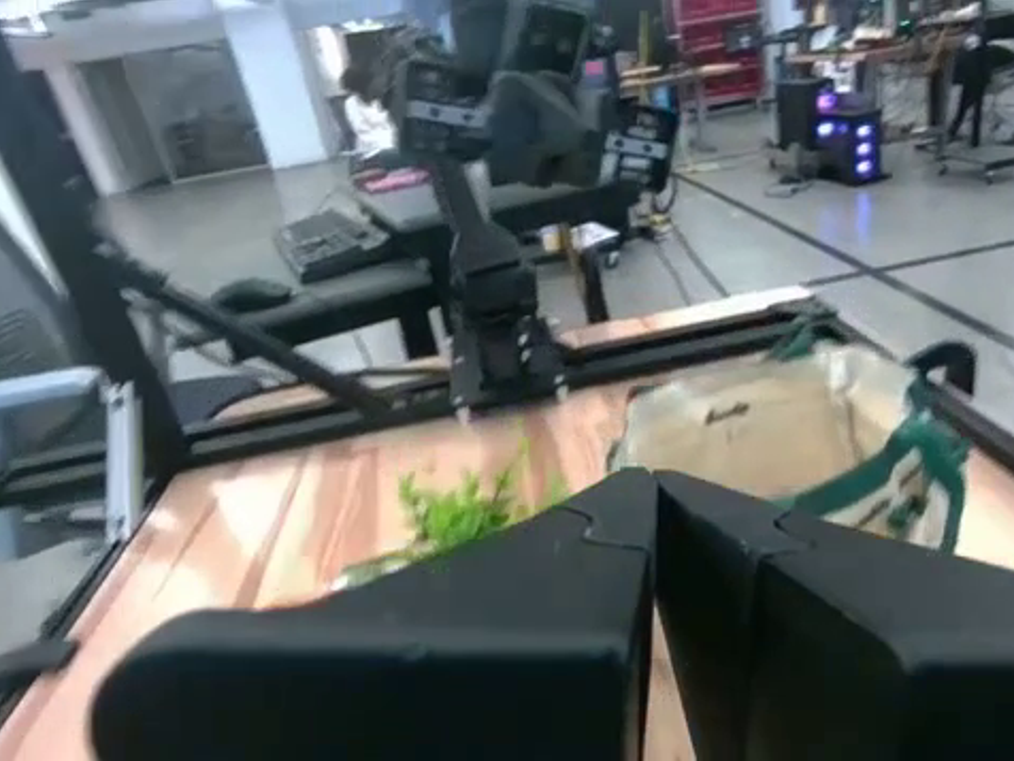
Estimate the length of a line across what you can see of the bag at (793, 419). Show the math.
Physical span ≈ 17.4 cm
Endpoints: (657, 386), (964, 461)
Span in pixels = √((964 − 657)² + (461 − 386)²) = 316 px
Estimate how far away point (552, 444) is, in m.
0.665
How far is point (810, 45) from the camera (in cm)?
493.4
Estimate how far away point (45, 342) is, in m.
1.614
